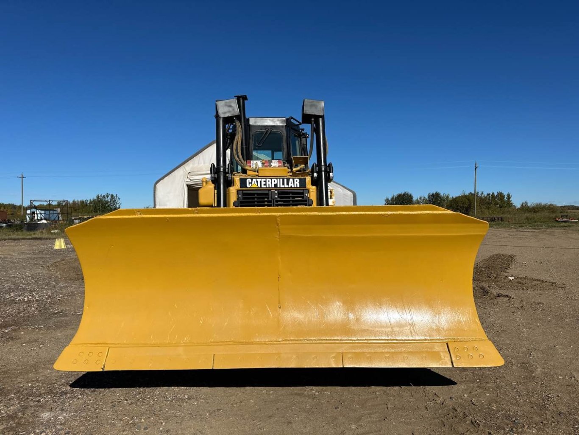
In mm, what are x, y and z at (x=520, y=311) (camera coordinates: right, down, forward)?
(3312, 1342, 5645)

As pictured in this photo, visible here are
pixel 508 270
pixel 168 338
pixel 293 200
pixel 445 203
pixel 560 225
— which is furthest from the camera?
pixel 445 203

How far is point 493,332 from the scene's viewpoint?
4660 mm

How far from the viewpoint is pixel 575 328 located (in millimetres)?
4793

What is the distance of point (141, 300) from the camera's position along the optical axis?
3191mm

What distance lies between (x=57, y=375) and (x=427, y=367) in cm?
311

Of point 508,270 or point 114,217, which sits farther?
point 508,270

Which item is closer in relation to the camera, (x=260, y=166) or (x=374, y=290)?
(x=374, y=290)

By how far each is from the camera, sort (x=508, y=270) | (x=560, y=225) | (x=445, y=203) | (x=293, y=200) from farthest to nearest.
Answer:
(x=445, y=203)
(x=560, y=225)
(x=508, y=270)
(x=293, y=200)

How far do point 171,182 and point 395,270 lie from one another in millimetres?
14754

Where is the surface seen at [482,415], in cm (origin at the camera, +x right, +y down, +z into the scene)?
(133, 136, 271)

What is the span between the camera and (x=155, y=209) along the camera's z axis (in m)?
3.02

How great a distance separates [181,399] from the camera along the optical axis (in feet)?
9.78

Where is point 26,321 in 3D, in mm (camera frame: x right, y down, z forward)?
(-3569, 1411, 5355)

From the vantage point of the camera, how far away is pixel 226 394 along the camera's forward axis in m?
3.05

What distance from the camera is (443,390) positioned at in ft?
10.2

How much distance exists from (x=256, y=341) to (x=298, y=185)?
285 cm

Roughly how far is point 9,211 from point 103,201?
1760 centimetres

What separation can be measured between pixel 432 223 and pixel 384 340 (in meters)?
1.00

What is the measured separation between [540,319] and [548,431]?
3.20 meters

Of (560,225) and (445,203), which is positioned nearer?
(560,225)

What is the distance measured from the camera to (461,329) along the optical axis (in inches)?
122

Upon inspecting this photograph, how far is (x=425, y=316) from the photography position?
3.15 metres
